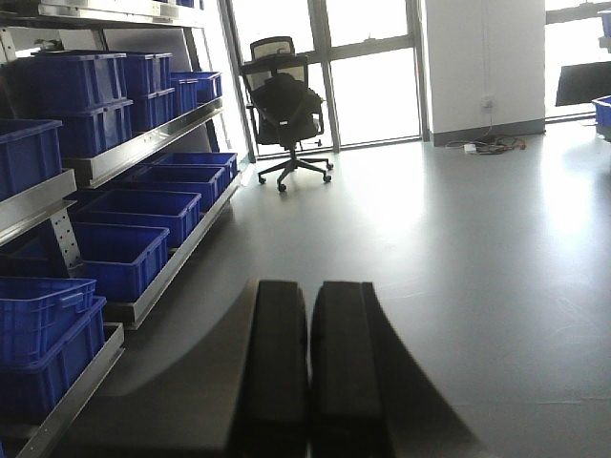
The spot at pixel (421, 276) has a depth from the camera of 79.9 in.
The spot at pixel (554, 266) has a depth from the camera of 75.9 in.
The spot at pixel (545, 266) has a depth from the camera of 76.3 in.
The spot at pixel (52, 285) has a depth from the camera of 58.2 in.
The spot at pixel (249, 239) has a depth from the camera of 108.5 in.
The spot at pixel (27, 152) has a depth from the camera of 48.9 in.
